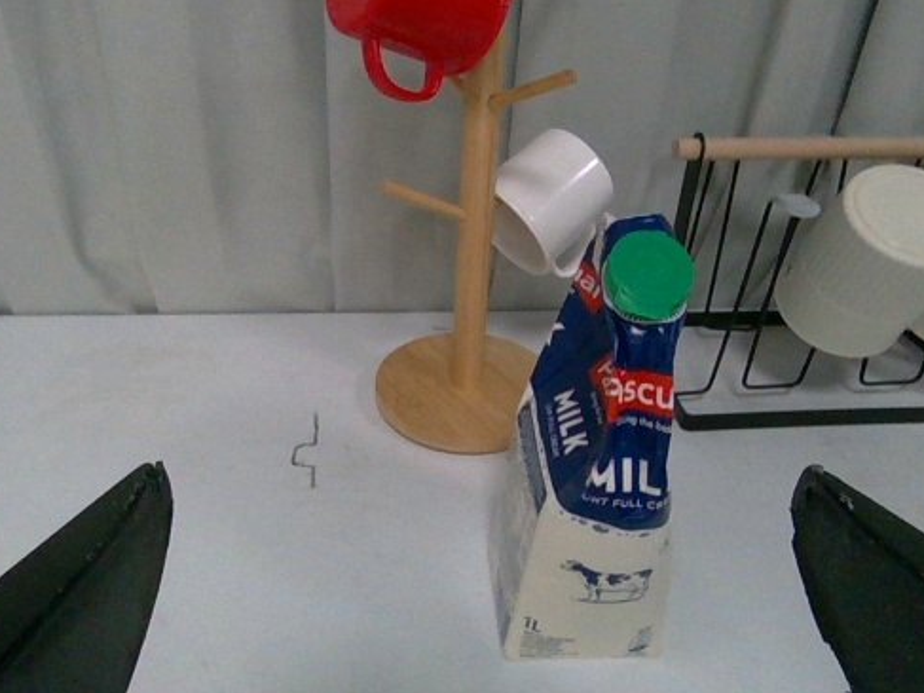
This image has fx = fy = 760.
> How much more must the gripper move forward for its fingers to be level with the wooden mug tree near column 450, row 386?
344 mm
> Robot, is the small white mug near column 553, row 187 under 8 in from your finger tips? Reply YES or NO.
NO
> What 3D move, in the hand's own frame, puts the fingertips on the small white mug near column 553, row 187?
right: 83 mm; down: 90 mm; forward: 345 mm
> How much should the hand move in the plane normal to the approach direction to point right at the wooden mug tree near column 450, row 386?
right: 28 mm; down: 232 mm
